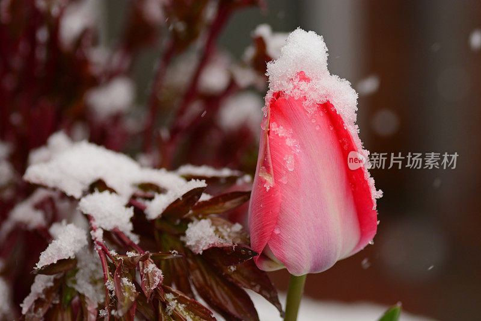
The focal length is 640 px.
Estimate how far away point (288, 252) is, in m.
0.164
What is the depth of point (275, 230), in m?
0.164
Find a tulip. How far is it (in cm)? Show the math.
Pixel: (308, 166)
Edge pixels: (306, 32), (310, 271)
Size in the image = sqrt((310 - 306)^2 + (271 - 32)^2) = 239 px
True size ≈ 6.0 cm
Depth = focal length * true size / size in the image = 640 * 6.0 / 239 = 16.1 cm
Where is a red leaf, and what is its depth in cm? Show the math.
Pixel: (220, 291)
Edge pixels: (187, 260), (257, 320)
Size in the image = sqrt((257 - 187)^2 + (320 - 260)^2) = 92 px
True size ≈ 2.6 cm
Depth = focal length * true size / size in the image = 640 * 2.6 / 92 = 18.1 cm
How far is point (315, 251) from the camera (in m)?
0.166
